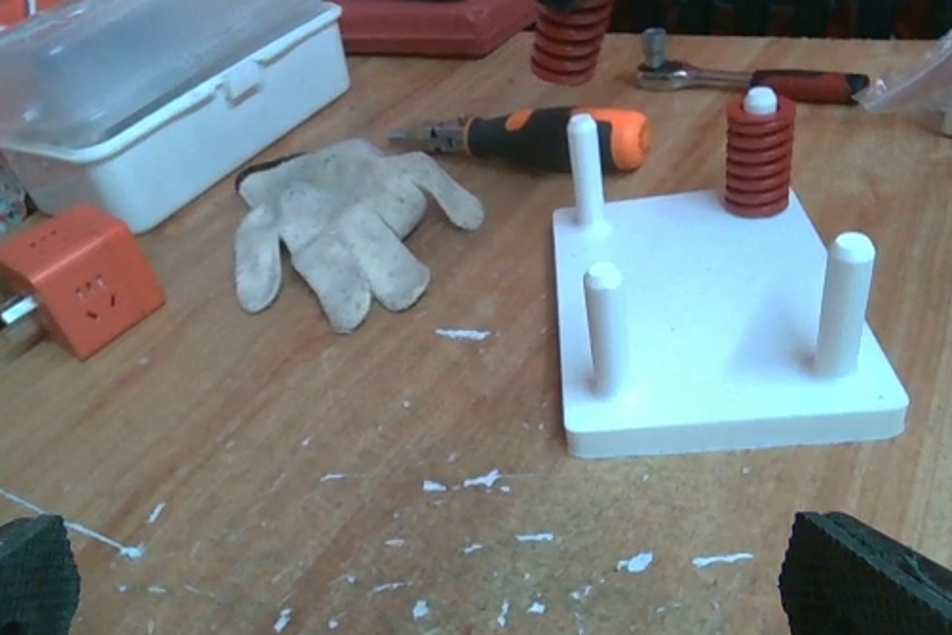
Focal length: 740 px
The white base plate at (x=723, y=288) is how far from the camera?
[A] 0.323 m
[B] 0.675 m
[C] 1.414 m
Answer: A
How wide is the spring at (x=757, y=137), for grasping purposes?
[A] 0.014 m
[B] 0.028 m
[C] 0.007 m
[D] 0.056 m
Answer: B
depth of the spring at (x=757, y=137)
[A] 1.390 m
[B] 0.335 m
[C] 2.833 m
[D] 0.682 m
Answer: B
Along the viewing direction, how far away is the white knit glove at (x=342, y=204)?
[A] 0.217 m
[B] 0.106 m
[C] 0.441 m
[D] 0.052 m
Answer: C
